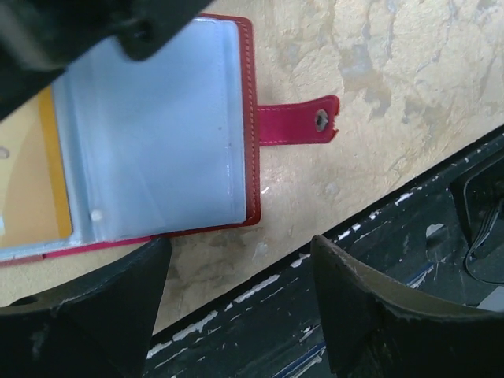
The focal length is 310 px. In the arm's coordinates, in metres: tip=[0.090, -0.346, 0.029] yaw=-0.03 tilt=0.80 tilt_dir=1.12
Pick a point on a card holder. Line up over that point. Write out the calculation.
Card holder: at (161, 134)
Spot straight below the gripper: (227, 234)
Offset right in the image ~ -0.034 m
Offset up in the image ~ 0.052 m
Image right, in the arm's axes = (cos(yaw), sin(yaw)) = (cos(-0.03), sin(-0.03)) = (1.000, -0.030)
Image up, in the arm's axes = (-sin(yaw), cos(yaw)) = (0.030, 1.000)
Move = offset right * image right + offset up * image up = -0.034 * (1.000, -0.030) + 0.052 * (0.030, 1.000) = (-0.032, 0.053) m
Goal = tip + move = (0.090, -0.346) + (-0.032, 0.053) = (0.058, -0.293) m
Distance to move = sqrt((-0.032)**2 + 0.053**2) = 0.062 m
Lined up before moving (within 0.02 m)? 0.062 >= 0.02, so no
